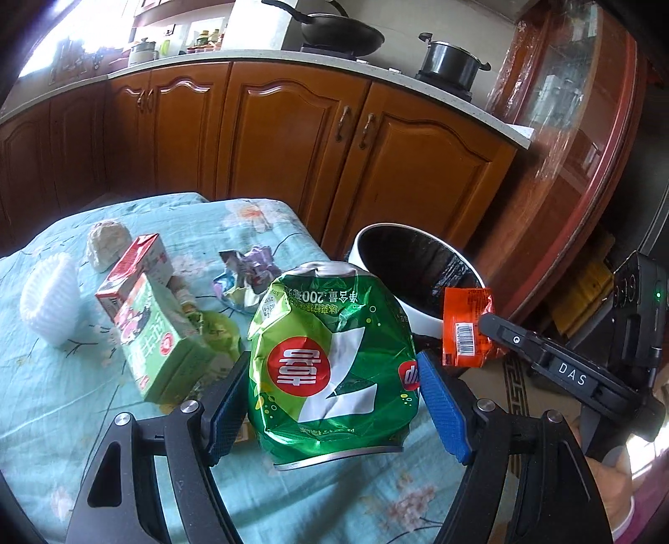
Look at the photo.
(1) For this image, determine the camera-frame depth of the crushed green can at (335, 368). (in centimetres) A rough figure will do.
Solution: 9cm
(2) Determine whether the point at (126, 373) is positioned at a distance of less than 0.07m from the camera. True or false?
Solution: false
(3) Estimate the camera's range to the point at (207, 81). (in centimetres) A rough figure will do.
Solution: 63cm
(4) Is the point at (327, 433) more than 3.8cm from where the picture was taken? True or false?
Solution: true
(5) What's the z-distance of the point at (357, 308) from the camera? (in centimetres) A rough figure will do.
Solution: 10cm
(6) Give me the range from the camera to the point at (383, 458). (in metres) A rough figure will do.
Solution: 0.17m
